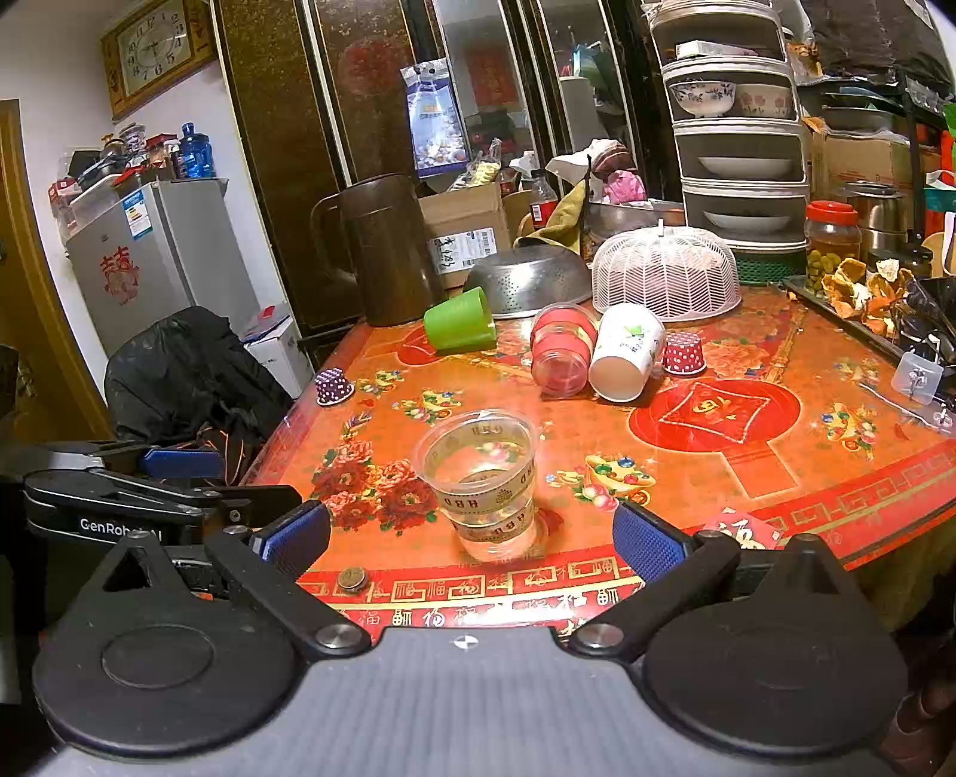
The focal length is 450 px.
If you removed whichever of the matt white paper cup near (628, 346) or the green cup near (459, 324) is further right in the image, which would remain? the green cup
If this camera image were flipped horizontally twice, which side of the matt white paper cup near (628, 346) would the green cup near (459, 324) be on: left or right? left
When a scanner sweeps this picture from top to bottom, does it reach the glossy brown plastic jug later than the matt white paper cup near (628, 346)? no
